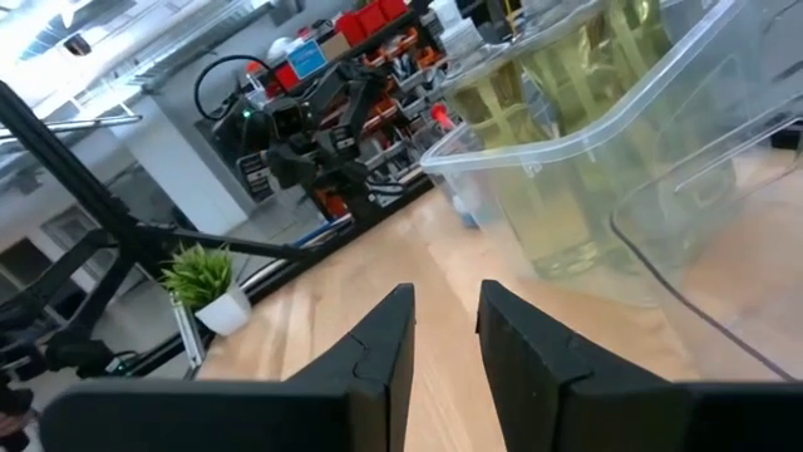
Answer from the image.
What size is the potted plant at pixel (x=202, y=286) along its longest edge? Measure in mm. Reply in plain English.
The maximum extent of the potted plant at pixel (x=202, y=286) is roughly 161 millimeters.
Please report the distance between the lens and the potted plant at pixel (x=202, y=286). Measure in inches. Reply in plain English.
From where the picture was taken, the potted plant at pixel (x=202, y=286) is about 26.2 inches away.
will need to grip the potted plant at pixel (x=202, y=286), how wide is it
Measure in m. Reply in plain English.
In reality, the potted plant at pixel (x=202, y=286) is 0.093 meters wide.
